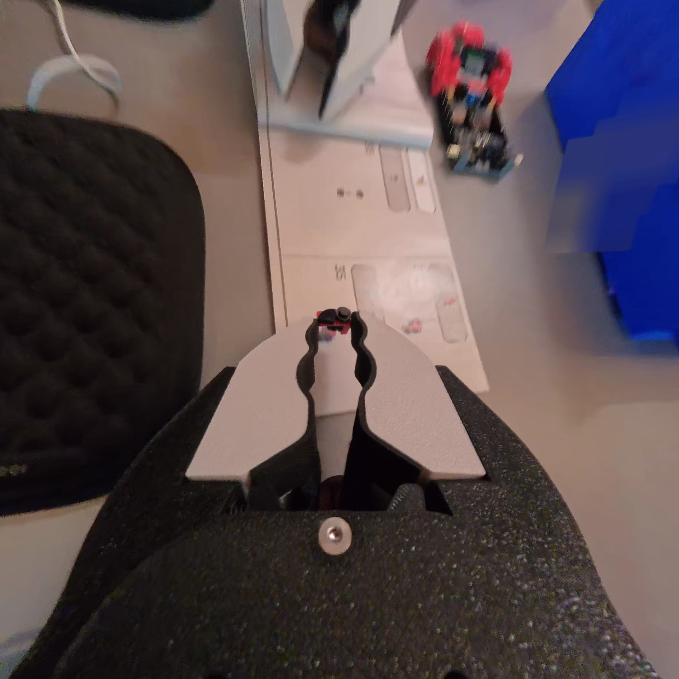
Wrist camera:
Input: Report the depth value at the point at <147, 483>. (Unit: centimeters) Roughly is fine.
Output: 6 cm
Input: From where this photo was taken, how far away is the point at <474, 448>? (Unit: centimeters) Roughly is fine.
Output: 7 cm
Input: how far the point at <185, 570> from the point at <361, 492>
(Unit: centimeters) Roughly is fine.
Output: 12 cm
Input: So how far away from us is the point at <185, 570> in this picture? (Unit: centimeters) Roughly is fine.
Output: 5 cm
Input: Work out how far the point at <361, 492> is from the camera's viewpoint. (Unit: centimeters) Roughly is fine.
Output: 15 cm
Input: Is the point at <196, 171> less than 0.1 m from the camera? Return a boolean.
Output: false
